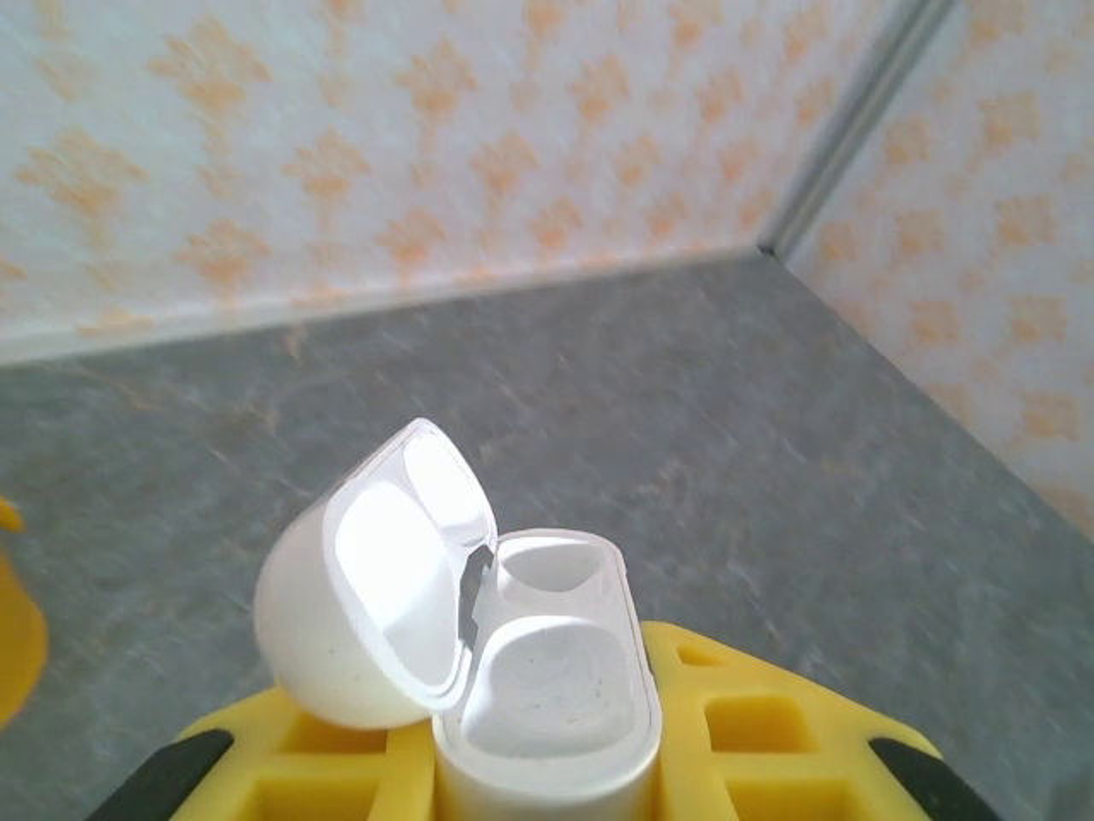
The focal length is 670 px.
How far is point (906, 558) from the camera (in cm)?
50.3
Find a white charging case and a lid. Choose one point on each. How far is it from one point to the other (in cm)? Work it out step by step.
White charging case: pixel (400, 616), depth ≈ 6.6 cm
Lid: pixel (370, 580), depth ≈ 6.6 cm
Offset in the image plane ≈ 0.5 cm
Depth offset = 6.6 - 6.6 = 0.0 cm
Distance = √(offset in the image plane² + depth offset²) = √(0.5² + 0.0²) = 0.5 cm
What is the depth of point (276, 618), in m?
0.061
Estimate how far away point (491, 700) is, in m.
0.068
